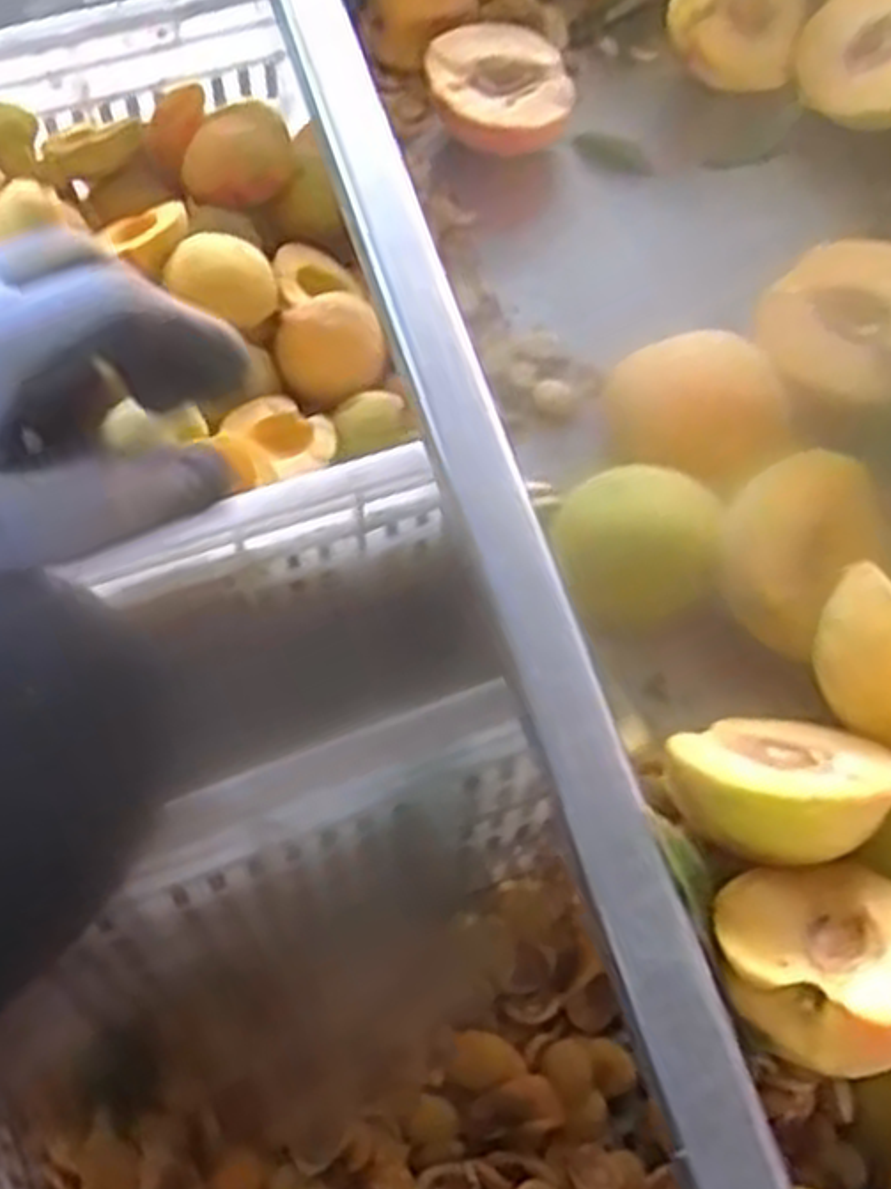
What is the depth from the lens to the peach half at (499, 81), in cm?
50.1
